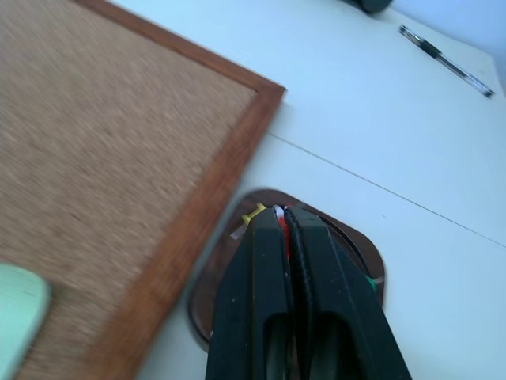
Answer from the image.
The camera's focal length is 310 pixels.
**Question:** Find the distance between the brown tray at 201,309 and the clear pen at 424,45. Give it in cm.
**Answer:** 44.5

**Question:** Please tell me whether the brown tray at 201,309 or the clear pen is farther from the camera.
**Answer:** clear pen

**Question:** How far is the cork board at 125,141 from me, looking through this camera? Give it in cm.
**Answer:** 16.1

